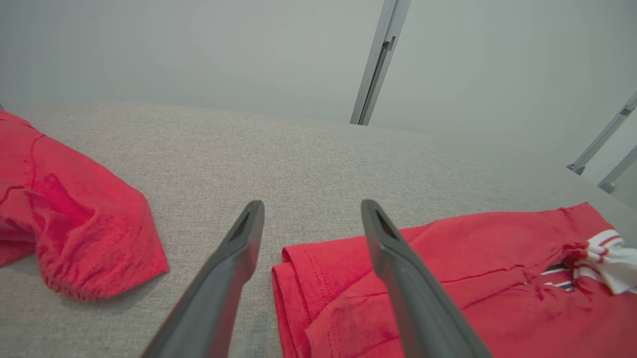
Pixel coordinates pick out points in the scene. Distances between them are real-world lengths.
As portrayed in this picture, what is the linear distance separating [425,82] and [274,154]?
2.119 ft

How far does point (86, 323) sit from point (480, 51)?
0.958 metres

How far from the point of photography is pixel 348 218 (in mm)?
233

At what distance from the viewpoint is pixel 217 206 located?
0.704 ft

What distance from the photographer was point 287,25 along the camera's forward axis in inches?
23.27

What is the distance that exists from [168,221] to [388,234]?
0.179m

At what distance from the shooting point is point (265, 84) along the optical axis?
0.670m

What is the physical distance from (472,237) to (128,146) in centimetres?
37.0

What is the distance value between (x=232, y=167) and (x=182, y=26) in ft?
1.713

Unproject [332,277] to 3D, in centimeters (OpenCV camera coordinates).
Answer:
(1.0, 5.8, 16.3)

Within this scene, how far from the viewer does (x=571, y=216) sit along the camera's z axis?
0.278m

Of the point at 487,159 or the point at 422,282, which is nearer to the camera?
the point at 422,282

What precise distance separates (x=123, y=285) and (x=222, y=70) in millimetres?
634

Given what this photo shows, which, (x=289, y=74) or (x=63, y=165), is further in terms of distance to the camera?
(x=289, y=74)

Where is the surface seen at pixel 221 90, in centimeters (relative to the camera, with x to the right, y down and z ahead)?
(-26.5, -27.5, 66.1)

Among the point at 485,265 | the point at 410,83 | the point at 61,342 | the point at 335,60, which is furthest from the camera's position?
the point at 410,83

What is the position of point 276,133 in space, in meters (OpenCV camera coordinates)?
(-0.060, -0.084, 0.356)

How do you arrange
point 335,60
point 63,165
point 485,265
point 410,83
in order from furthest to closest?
point 410,83 → point 335,60 → point 485,265 → point 63,165

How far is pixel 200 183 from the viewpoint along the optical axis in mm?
233

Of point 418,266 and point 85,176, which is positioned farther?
point 85,176

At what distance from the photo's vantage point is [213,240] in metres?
0.188

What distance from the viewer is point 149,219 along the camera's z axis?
0.170 meters

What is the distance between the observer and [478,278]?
0.636ft
